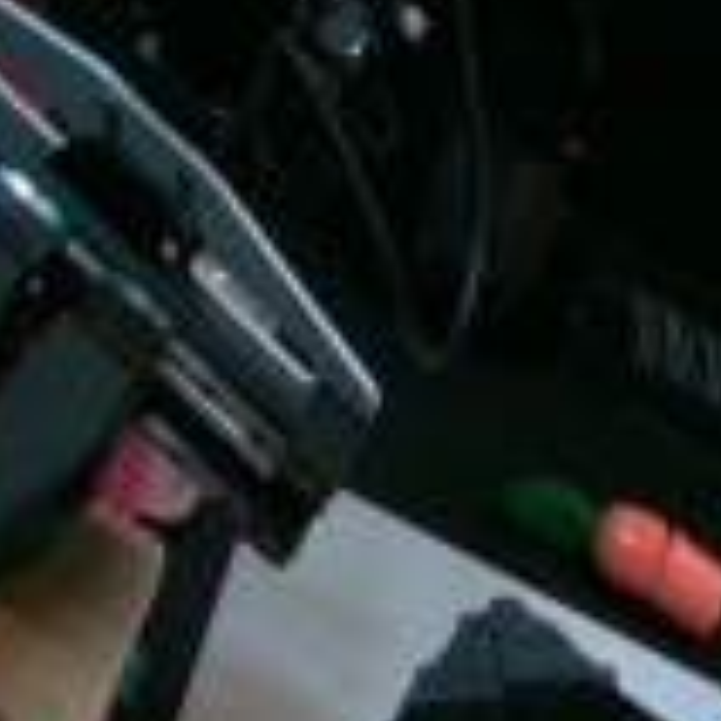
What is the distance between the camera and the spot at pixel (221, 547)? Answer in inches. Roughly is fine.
19 in

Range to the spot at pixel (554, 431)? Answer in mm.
629 mm

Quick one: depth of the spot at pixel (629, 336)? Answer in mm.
712 mm

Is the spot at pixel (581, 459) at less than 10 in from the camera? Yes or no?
no

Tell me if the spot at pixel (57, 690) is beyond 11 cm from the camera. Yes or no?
yes

